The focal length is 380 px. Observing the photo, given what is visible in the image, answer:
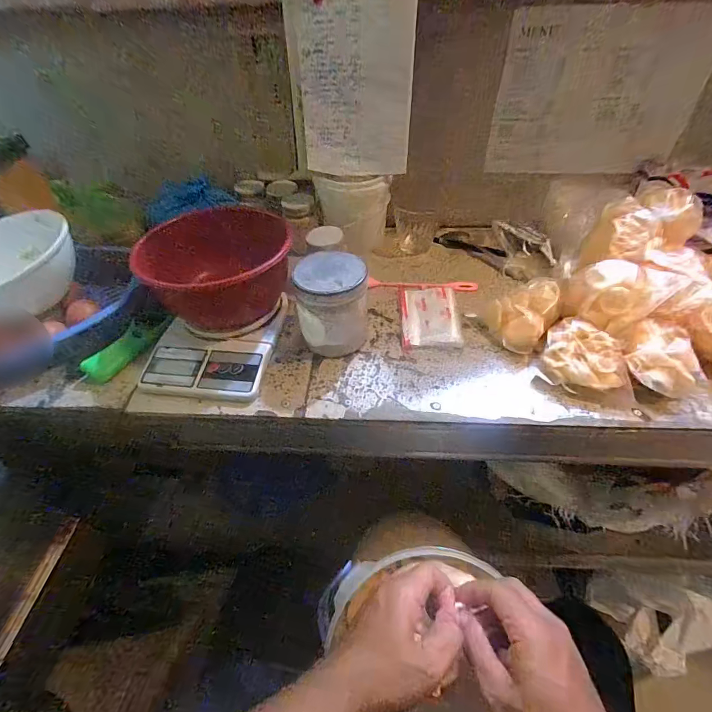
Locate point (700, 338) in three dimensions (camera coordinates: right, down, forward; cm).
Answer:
(39.4, -2.0, 43.1)

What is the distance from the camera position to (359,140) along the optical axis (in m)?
0.55

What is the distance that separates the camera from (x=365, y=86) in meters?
0.51

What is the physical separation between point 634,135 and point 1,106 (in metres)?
0.99

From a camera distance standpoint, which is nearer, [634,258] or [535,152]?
[634,258]

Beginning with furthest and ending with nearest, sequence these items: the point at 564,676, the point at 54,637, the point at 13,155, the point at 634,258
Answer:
the point at 13,155 → the point at 54,637 → the point at 634,258 → the point at 564,676

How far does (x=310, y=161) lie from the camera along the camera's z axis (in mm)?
557

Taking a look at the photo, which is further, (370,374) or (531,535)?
(531,535)

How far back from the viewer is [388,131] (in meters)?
0.54

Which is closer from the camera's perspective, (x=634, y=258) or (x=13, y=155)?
(x=634, y=258)

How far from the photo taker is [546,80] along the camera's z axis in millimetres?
562

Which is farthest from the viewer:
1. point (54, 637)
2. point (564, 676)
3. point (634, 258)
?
point (54, 637)

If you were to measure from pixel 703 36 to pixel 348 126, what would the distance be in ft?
1.63

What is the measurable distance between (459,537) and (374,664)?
0.51m

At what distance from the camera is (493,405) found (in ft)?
1.42

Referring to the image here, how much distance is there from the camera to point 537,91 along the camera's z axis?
571 millimetres

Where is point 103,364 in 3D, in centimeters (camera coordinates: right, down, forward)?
(-32.1, 1.0, 47.8)

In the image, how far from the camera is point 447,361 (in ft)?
1.58

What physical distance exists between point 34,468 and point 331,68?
656mm

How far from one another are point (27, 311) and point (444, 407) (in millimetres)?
523

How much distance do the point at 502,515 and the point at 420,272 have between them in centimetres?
48.7

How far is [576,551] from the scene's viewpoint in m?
0.66

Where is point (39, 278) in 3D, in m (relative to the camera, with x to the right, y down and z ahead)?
(-0.392, -0.096, 0.466)
